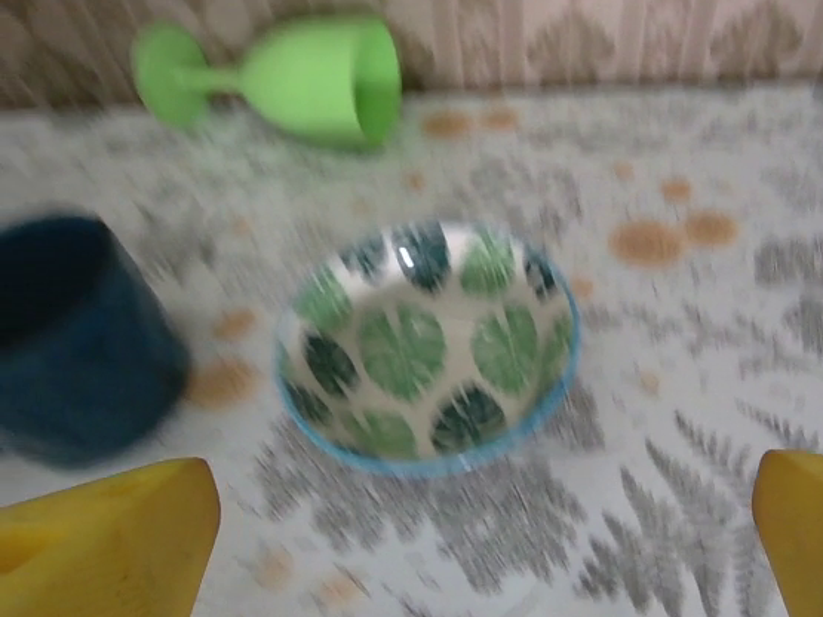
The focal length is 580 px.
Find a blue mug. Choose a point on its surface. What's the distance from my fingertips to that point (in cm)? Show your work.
Where the fingertips would meet: pixel (486, 484), depth ≈ 9.3 cm
Blue mug: pixel (76, 340), depth ≈ 21.6 cm
Ahead = object depth − fingertip depth = 21.6 − 9.3 = 12.3 cm
Right of the fingertips ≈ -15.3 cm
Down from the fingertips ≈ -0.7 cm
Straight-line distance = √(ahead² + right² + down²) = √(12.3² + (-15.3)² + (-0.7)²) = 19.6 cm
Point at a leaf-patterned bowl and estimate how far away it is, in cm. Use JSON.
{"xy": [430, 347], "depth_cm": 28.3}
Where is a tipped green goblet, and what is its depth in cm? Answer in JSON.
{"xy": [304, 74], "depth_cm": 37.9}
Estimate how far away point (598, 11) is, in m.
0.427
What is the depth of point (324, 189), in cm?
39.3
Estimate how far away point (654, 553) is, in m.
0.222
